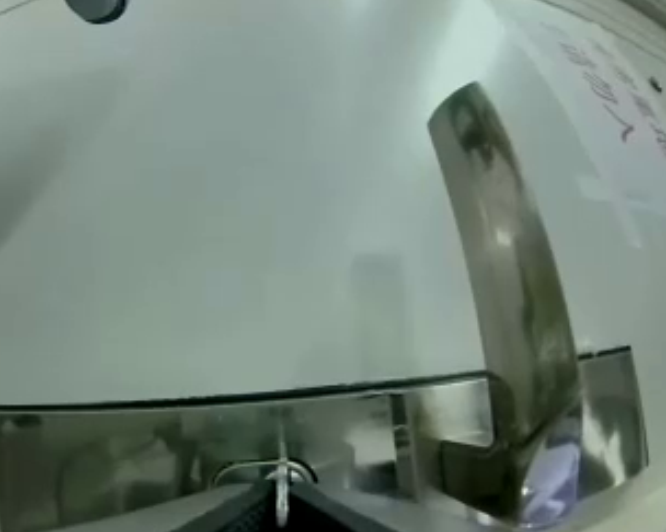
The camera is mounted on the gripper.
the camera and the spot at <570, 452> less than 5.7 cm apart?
no

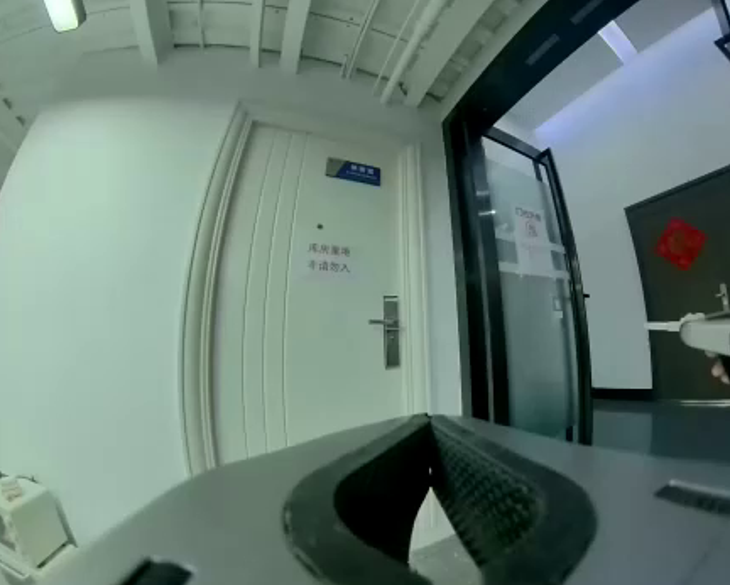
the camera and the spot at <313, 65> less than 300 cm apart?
yes

